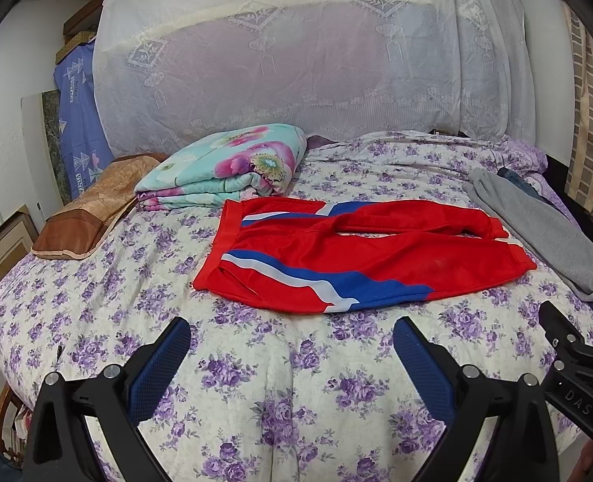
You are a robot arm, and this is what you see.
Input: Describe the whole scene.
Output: A bed is covered with a white cloth printed with purple flowers, and red pants with blue and white stripes are laid out on it. A folded turquoise floral blanket and a brown pillow are on the left, and grey clothing lies on the right. A pale sheer curtain hangs behind the bed, and black gripper arms with blue pads reach in from the bottom.
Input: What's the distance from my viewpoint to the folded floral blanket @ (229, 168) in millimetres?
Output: 541 mm
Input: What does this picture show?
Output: A pair of red pants with blue and white stripes lies on a bed with a floral cover, with black gripper arms in the foreground.
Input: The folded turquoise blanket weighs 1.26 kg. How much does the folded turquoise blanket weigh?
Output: 1.26 kg
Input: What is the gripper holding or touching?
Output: It isn't holding anything.
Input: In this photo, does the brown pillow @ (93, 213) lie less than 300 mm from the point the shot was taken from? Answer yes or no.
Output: No
